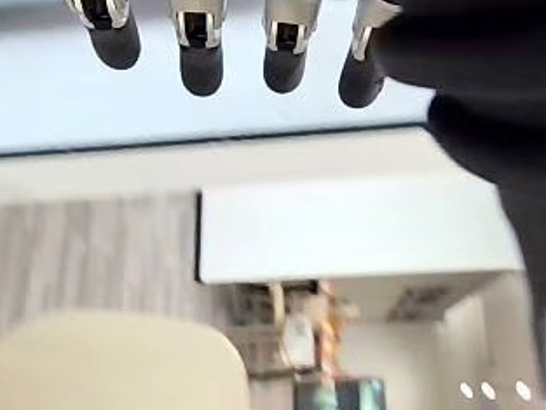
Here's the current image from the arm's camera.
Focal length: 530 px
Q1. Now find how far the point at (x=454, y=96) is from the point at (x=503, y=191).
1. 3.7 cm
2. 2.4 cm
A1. 2

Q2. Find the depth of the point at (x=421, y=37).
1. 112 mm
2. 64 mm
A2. 2

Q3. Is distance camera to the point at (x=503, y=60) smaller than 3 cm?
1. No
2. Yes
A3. 1

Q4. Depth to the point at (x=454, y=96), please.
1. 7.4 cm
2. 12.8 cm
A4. 1

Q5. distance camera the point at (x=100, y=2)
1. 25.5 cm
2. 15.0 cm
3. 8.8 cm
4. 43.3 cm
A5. 2

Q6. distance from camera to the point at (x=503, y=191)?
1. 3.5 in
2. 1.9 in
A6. 1

